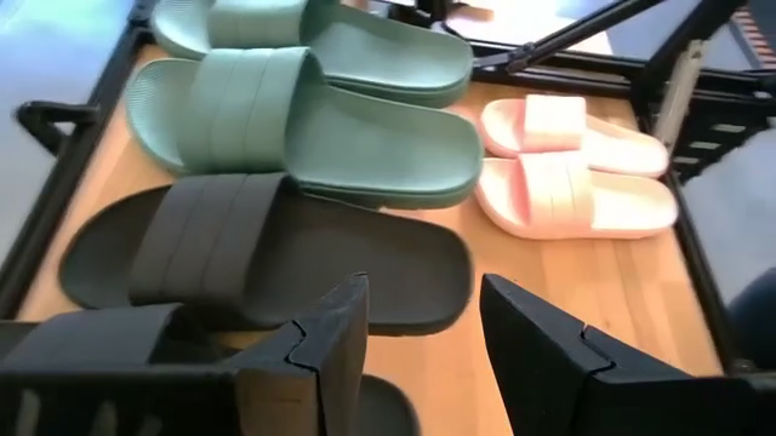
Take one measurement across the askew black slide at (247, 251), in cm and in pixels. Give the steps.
Actual size ≈ 24.5 cm
Edges: (69, 246), (469, 258)
Size in the image = sqrt((469 - 69)^2 + (258 - 246)^2) = 400 px
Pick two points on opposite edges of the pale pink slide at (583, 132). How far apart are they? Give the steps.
Actual size ≈ 25.0 cm
Edges: (482, 119), (661, 143)
Size in the image = sqrt((661 - 482)^2 + (143 - 119)^2) = 181 px
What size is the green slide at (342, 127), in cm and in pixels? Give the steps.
Actual size ≈ 26.6 cm
Edges: (126, 90), (482, 151)
Size in the image = sqrt((482 - 126)^2 + (151 - 90)^2) = 361 px
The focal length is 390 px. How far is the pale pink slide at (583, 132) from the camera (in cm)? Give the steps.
Distance from the camera = focal length * actual size / size in the image = 390 * 25.0 / 181 = 53.9 cm
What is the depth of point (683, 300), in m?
0.463
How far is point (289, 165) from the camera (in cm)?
26.6
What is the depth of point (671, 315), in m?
0.452
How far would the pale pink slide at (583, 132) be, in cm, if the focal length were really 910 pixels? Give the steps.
Distance from the camera = focal length * actual size / size in the image = 910 * 25.0 / 181 = 125.7 cm
